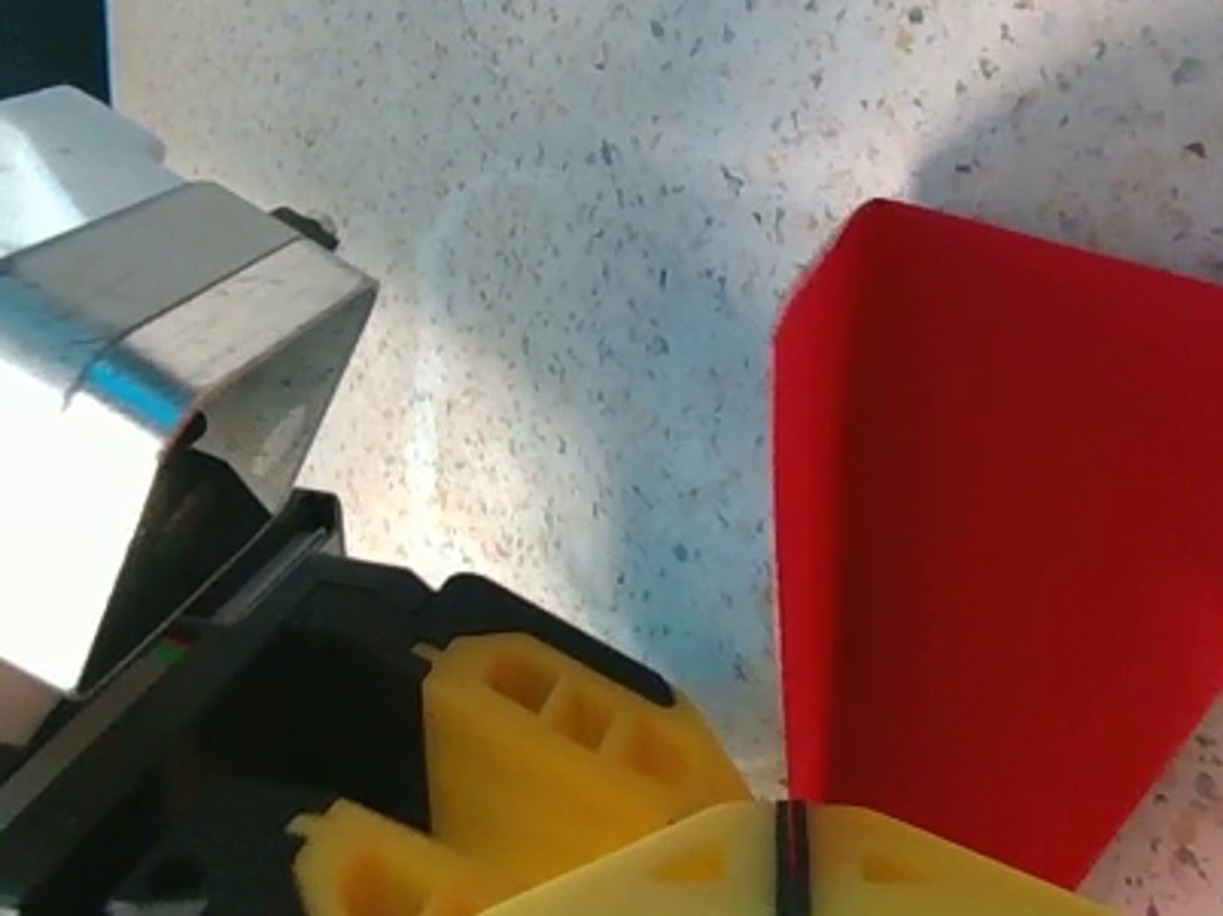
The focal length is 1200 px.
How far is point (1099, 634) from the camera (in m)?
0.130
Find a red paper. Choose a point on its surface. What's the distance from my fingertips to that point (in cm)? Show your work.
Where the fingertips would meet: pixel (797, 871), depth ≈ 9.3 cm
Red paper: pixel (1069, 470), depth ≈ 13.0 cm
Ahead = object depth - fingertip depth = 13.0 - 9.3 = 3.7 cm
Right of the fingertips ≈ 3.0 cm
Down from the fingertips ≈ -3.0 cm
Distance = √(ahead² + right² + down²) = √(3.7² + 3.0² + (-3.0)²) = 5.6 cm
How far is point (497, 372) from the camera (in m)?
0.267
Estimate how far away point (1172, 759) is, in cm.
12.9
